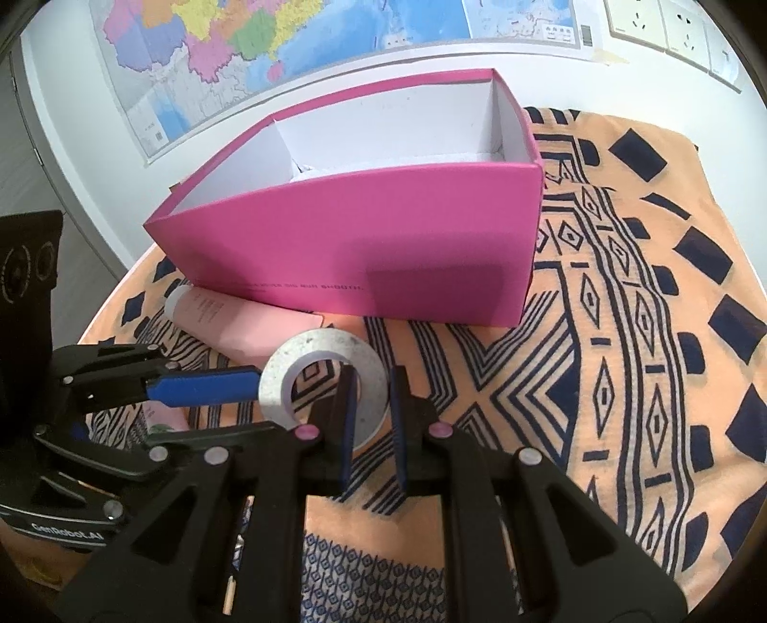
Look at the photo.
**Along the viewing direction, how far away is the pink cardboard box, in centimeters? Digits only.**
11.2

